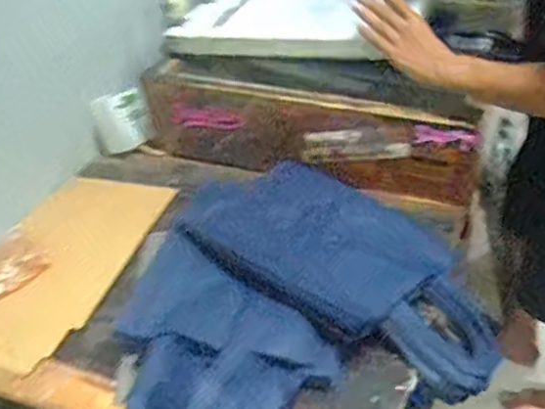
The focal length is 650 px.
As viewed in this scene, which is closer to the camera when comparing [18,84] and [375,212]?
[375,212]

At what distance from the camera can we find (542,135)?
127.9cm

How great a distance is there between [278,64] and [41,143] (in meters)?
0.455

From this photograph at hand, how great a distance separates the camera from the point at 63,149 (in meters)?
1.217

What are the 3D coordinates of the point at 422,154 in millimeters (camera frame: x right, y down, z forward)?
(232, -78, 997)

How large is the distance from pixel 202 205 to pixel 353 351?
38.3 centimetres

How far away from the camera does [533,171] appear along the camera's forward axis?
1365mm

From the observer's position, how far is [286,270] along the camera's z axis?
34.82 inches

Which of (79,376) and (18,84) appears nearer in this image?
(79,376)

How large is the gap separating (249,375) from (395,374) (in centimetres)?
18.3

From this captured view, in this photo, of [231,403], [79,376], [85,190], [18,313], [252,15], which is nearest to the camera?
[231,403]

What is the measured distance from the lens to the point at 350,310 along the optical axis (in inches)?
32.35

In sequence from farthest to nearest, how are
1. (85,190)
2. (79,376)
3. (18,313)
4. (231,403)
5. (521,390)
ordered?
(521,390) → (85,190) → (18,313) → (79,376) → (231,403)

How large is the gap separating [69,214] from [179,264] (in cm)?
24.2

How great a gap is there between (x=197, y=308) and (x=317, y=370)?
0.186 metres

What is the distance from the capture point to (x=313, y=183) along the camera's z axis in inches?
41.50

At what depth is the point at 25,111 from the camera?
1193 mm

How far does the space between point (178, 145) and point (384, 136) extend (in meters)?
0.396

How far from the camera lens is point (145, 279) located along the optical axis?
965 millimetres

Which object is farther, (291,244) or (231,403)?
(291,244)

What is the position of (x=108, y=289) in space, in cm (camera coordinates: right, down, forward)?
(-24.6, 12.7, 98.8)

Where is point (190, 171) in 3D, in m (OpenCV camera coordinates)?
(-0.147, -0.059, 1.175)

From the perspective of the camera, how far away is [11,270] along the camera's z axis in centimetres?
100.7
